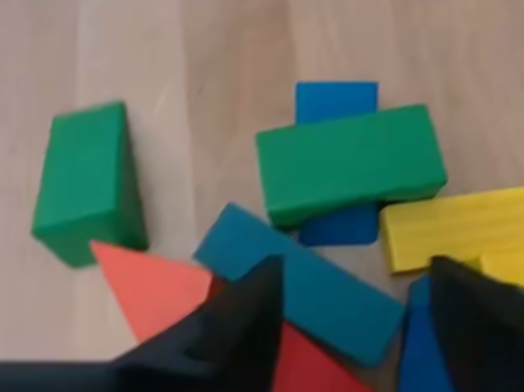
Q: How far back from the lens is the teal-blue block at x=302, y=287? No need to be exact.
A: Approximately 6 inches.
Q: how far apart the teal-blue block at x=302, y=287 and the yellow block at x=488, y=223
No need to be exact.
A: Approximately 3 inches.
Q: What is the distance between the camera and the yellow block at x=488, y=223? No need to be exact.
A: Approximately 6 inches.
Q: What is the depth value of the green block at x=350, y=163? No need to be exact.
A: Approximately 5 inches.
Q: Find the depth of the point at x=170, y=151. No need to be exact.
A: Approximately 7 inches.
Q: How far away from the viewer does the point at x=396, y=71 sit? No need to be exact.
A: Approximately 7 inches.
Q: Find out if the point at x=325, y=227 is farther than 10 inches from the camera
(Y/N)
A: N.
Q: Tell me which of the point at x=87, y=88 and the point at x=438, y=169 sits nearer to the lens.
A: The point at x=438, y=169.
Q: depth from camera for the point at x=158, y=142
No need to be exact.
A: Approximately 7 inches.
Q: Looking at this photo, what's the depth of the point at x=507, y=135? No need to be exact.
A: Approximately 7 inches.
